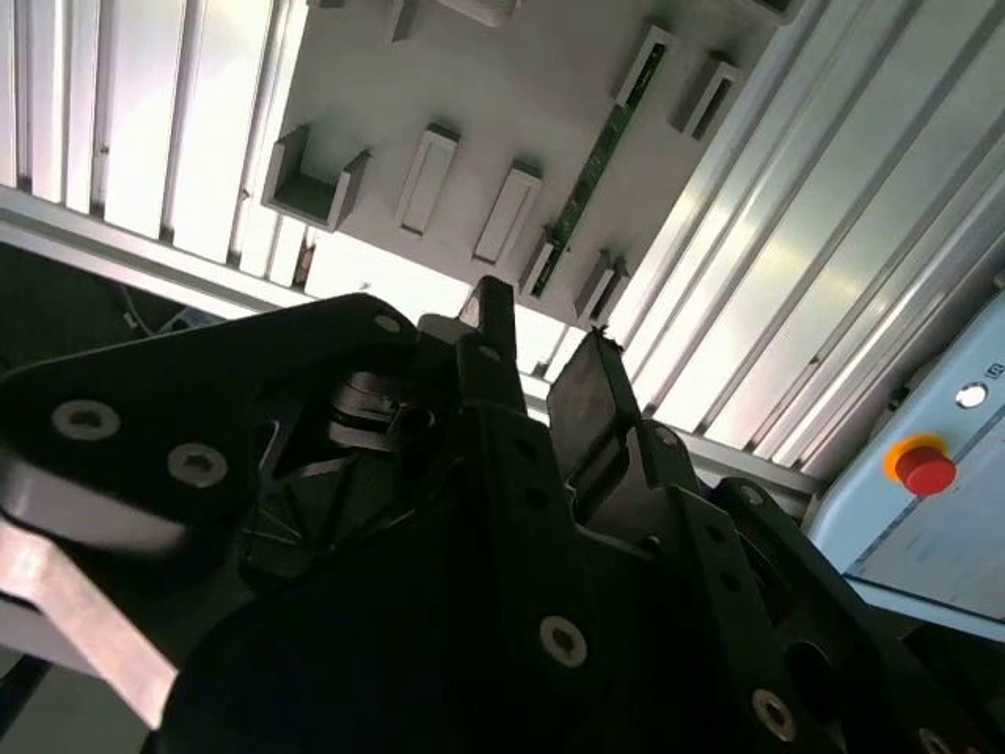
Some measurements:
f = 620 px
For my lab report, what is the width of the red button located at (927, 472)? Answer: Approximately 3.0 centimeters
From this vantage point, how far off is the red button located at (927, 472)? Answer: Approximately 36.2 centimeters
